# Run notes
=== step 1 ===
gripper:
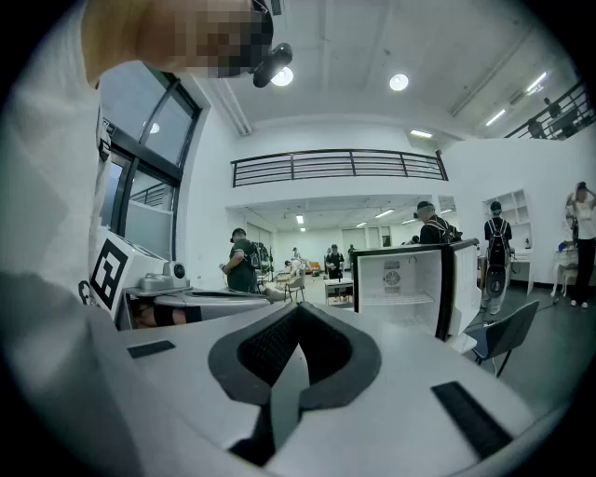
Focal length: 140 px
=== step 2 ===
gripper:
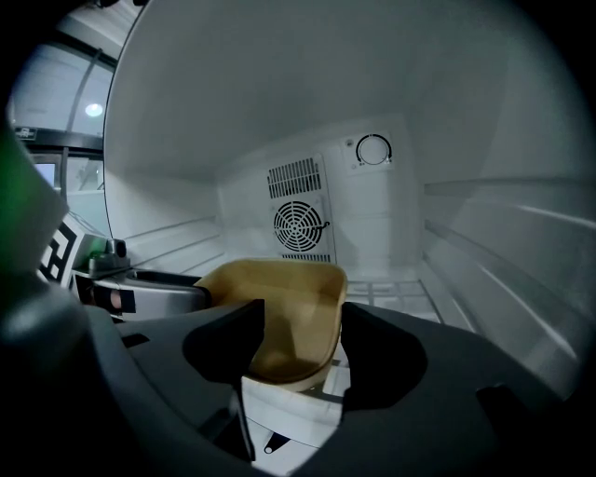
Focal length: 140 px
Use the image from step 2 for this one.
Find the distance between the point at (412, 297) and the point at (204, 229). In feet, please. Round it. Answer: 1
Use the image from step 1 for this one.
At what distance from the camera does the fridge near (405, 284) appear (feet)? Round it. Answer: 2
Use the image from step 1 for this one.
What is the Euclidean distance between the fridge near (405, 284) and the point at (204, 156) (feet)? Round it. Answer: 12
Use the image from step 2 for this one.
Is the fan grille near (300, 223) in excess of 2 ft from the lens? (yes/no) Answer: no
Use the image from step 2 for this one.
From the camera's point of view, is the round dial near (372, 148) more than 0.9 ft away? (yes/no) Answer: no
